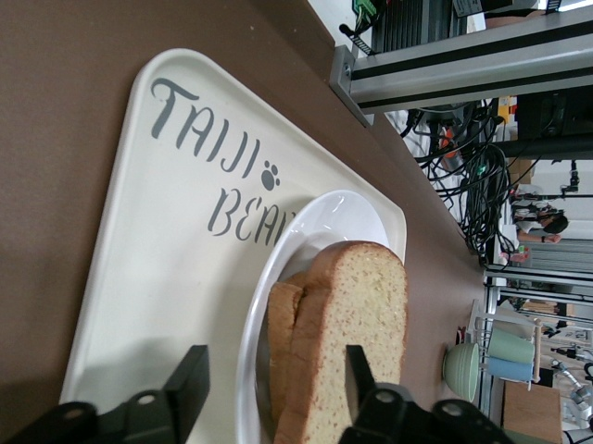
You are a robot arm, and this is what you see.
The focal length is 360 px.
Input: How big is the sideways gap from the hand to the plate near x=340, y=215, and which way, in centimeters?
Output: Estimate: 4.2 cm right.
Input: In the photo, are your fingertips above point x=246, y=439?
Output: Yes.
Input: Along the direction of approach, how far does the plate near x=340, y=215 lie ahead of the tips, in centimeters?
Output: Still 11.9 cm.
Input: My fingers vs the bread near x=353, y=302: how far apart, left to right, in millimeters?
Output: Probably 43 mm right.
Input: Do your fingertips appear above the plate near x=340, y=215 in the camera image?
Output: No.
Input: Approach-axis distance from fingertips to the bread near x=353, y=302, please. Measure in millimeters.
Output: Approx. 54 mm.
